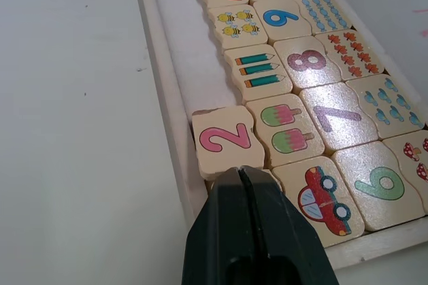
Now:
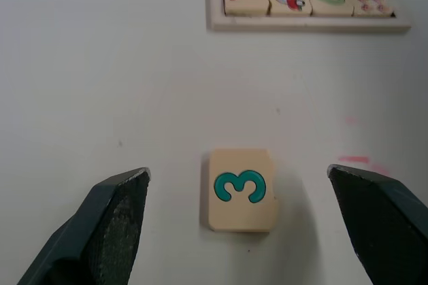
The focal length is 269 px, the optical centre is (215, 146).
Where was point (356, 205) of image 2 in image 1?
on the gripper
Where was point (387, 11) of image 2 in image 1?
out of view
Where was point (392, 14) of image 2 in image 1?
out of view
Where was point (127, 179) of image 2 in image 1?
on the gripper
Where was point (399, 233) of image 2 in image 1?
on the gripper
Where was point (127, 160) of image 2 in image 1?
out of view
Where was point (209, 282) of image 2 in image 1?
out of view
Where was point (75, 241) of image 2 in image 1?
on the gripper
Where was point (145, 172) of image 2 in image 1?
on the gripper
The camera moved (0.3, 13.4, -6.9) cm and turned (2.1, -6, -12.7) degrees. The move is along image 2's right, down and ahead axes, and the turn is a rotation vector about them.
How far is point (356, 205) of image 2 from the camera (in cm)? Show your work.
Same point in image 1: it moves with the camera, so can't triangulate
Estimated depth ≈ 8.4 cm
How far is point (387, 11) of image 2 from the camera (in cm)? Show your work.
Same point in image 1: out of view, so can't triangulate
Estimated depth ≈ 18.6 cm
